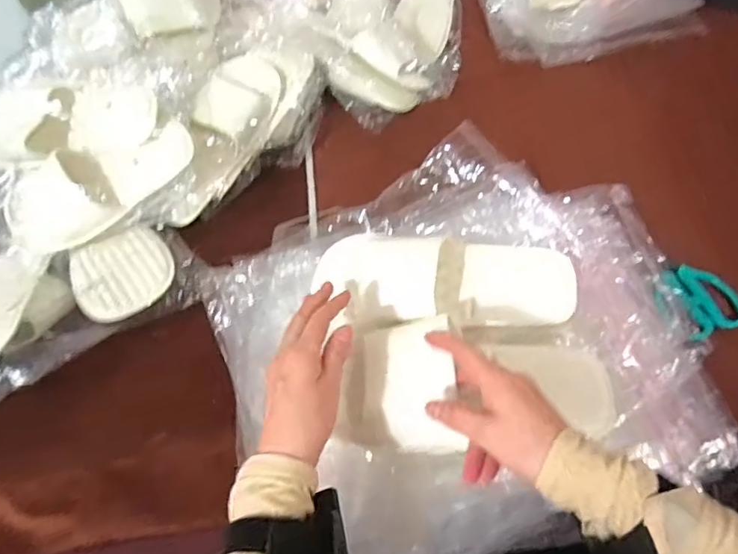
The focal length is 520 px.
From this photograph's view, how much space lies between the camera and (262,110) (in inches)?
27.37

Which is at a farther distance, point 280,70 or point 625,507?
point 280,70

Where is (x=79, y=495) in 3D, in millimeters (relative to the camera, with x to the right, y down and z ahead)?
(-257, 193, 509)

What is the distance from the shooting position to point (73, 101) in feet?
2.171

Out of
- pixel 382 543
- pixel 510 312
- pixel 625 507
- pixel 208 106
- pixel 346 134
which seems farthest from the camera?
pixel 346 134

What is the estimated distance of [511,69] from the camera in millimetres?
822

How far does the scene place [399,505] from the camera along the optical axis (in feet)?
1.468

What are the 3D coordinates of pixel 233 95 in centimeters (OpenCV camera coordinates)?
(-17.7, -24.2, 68.3)

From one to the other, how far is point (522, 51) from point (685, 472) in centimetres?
65.5

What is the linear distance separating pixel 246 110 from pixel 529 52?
1.561 ft

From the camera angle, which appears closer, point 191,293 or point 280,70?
point 191,293

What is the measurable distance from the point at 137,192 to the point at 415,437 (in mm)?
451

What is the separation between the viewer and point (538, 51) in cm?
82.2

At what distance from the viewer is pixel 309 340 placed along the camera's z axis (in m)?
0.421

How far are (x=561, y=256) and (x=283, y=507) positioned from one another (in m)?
0.363

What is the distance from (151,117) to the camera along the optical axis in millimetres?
635

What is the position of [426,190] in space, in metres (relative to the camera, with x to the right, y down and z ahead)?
(0.070, -0.105, 0.612)

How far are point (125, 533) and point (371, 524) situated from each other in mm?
225

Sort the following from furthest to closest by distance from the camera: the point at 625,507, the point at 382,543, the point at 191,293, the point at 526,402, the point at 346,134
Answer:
the point at 346,134 > the point at 191,293 > the point at 382,543 > the point at 526,402 > the point at 625,507

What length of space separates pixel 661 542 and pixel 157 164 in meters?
0.624

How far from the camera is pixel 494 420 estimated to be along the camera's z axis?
1.217 feet

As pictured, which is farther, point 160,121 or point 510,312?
point 160,121

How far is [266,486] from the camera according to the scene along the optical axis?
365 millimetres
